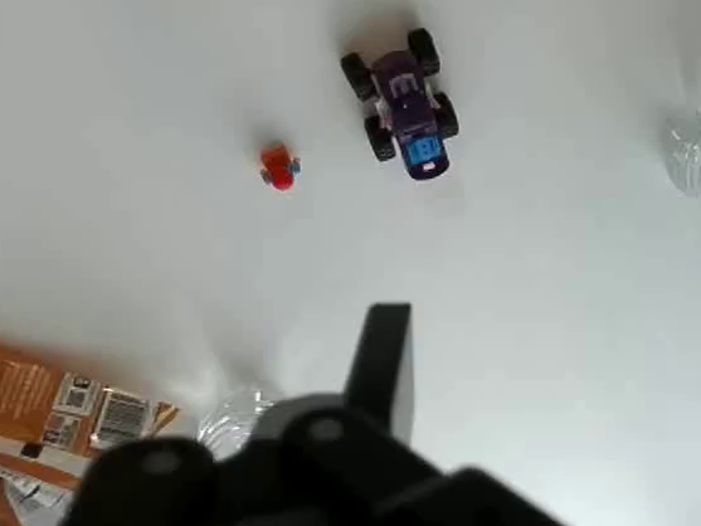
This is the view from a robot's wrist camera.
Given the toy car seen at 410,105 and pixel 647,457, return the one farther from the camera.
pixel 647,457

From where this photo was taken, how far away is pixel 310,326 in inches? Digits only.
24.1

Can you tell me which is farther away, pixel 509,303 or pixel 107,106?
pixel 509,303

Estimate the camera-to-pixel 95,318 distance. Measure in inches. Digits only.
23.1

